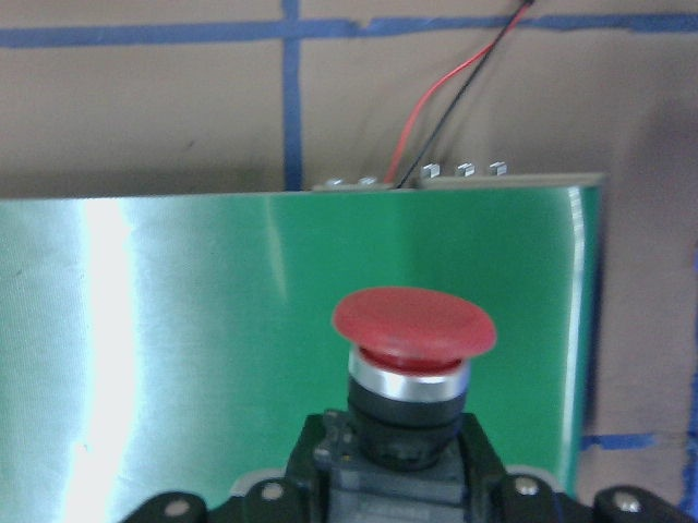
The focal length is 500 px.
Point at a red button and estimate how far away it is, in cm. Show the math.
Pixel: (408, 329)
Endpoints: (337, 330), (494, 330)
Apparent size = 494 - 337 = 157 px
Real size ≈ 4.4 cm
Depth = focal length × real size / apparent size = 500 × 4.4 / 157 = 14.0 cm
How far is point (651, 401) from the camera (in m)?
0.315
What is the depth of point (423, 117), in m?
0.290
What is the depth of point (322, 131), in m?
0.290
